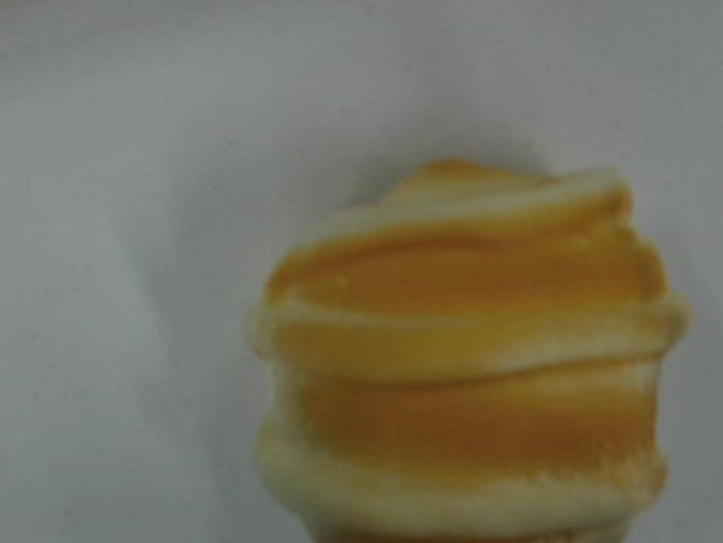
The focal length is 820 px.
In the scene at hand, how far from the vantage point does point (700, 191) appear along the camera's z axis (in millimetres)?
139

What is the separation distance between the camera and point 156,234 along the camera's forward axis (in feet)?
0.447

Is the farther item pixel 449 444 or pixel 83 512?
pixel 83 512

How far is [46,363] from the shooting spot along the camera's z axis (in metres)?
0.142

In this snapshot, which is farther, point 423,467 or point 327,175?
point 327,175

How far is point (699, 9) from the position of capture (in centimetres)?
13.0

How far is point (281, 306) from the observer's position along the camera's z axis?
0.372ft

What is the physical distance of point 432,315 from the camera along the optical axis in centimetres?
10.5

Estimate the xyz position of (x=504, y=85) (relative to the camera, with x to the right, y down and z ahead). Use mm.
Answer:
(23, -30, 132)

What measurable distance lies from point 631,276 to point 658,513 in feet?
0.229

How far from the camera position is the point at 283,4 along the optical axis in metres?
0.127

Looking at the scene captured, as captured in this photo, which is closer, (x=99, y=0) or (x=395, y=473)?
(x=395, y=473)

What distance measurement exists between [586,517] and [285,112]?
0.246 feet

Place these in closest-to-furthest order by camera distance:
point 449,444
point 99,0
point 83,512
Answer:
point 449,444 → point 99,0 → point 83,512

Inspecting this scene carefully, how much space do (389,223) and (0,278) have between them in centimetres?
6.9

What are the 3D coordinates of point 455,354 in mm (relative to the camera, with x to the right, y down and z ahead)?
(12, 10, 102)

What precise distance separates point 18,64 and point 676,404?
4.96 inches

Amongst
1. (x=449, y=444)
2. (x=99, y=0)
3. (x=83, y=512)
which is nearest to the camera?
(x=449, y=444)

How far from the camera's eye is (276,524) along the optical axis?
0.502 ft

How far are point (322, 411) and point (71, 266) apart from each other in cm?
5.5

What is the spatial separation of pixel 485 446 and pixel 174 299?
0.204 ft

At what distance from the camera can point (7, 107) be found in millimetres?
129

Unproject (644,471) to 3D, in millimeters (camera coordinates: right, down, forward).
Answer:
(37, 26, 107)
